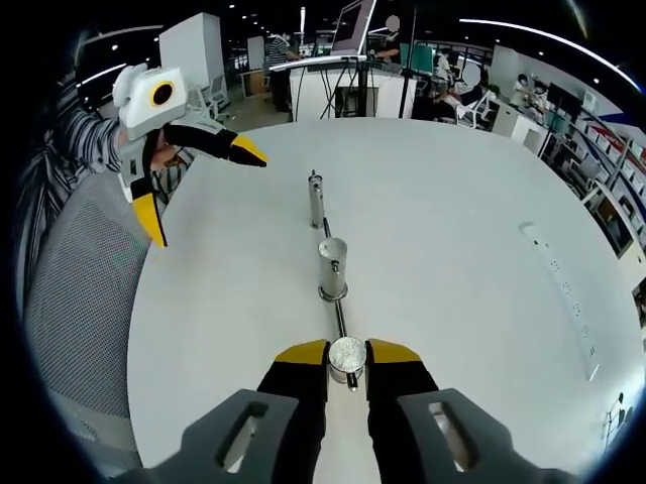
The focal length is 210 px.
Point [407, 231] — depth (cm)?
24.1 cm
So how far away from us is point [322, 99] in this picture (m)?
1.594 m
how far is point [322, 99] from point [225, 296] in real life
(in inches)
77.6 in
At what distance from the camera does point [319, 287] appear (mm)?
191 mm
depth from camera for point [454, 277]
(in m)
0.201 m
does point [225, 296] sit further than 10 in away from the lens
no
